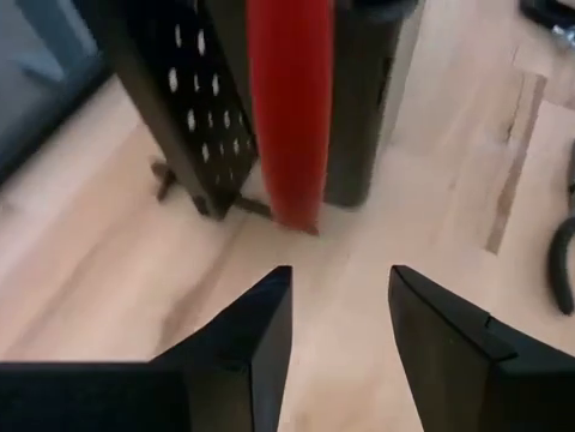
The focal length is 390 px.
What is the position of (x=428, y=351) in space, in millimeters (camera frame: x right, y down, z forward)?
(29, 28, 79)

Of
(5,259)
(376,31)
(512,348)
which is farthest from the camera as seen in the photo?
(5,259)

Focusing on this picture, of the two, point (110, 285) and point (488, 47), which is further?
point (488, 47)

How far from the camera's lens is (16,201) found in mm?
308

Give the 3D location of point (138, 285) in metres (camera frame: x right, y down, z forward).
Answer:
(-0.101, 0.047, 0.271)

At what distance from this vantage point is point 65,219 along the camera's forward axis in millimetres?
298

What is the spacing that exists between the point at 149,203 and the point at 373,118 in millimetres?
203

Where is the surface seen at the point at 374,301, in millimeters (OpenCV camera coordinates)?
(59, 58, 257)

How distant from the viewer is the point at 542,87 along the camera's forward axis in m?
0.339

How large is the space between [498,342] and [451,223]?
0.236m

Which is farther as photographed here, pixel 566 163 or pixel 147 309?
pixel 566 163

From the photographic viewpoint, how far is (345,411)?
0.228 metres

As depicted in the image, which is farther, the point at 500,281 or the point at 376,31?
the point at 500,281

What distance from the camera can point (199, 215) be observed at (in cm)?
29.4

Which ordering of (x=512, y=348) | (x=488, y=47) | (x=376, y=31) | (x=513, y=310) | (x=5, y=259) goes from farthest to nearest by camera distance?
(x=488, y=47)
(x=5, y=259)
(x=513, y=310)
(x=376, y=31)
(x=512, y=348)

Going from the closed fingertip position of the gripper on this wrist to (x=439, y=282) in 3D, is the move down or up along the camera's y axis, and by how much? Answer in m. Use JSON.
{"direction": "down", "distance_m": 0.026}

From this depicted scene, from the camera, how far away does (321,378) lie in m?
0.237

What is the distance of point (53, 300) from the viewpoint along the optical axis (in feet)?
0.883

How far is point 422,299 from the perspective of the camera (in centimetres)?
8.1

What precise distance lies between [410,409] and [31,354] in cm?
23.8

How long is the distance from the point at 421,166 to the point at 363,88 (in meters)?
0.185

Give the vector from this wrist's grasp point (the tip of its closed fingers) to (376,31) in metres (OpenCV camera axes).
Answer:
(0.010, -0.076, 0.008)

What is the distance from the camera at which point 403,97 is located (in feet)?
1.111

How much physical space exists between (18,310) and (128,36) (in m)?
0.216

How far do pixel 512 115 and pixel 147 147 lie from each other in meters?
0.312

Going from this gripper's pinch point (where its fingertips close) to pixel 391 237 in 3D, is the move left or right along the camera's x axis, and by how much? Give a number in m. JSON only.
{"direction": "right", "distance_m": 0.059}

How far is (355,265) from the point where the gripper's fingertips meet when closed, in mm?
165
